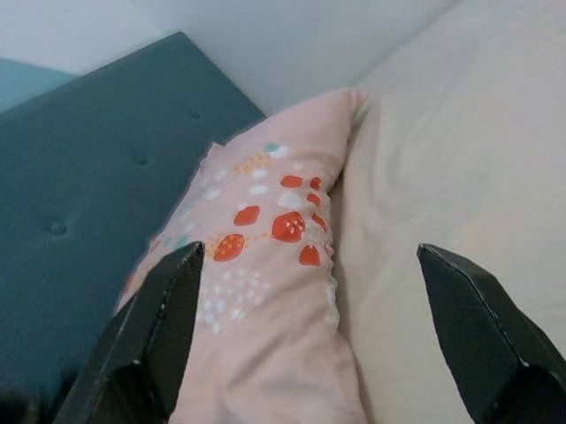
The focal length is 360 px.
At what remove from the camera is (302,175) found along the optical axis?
1.553 feet

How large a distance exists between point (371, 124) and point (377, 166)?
0.140 m

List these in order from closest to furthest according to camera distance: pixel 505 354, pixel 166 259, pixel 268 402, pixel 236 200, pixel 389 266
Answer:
pixel 505 354 < pixel 166 259 < pixel 268 402 < pixel 389 266 < pixel 236 200

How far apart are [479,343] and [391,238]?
0.288 meters

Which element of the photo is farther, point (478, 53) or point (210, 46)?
point (210, 46)

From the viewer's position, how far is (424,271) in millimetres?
113

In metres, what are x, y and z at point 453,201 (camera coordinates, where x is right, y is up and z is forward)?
(0.153, 0.005, 0.324)

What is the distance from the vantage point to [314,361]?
0.878 ft

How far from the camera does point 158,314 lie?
7.6 centimetres

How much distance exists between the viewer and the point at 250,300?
30.8cm

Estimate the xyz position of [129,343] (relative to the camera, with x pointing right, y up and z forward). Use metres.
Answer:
(-0.031, -0.027, 0.070)

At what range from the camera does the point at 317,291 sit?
32.8cm

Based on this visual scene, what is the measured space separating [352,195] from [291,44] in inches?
23.04

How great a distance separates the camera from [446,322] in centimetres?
9.8

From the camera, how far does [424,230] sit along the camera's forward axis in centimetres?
33.0

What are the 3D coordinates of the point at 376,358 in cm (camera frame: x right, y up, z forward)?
(7.1, -11.8, 27.6)

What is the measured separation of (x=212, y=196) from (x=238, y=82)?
0.642 m

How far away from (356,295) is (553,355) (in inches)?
11.07

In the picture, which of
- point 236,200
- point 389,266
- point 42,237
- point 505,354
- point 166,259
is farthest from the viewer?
point 42,237

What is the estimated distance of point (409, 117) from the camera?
19.96 inches

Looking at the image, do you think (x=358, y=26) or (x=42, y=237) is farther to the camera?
(x=358, y=26)

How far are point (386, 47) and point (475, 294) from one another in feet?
2.919

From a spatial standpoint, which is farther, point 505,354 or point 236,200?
point 236,200
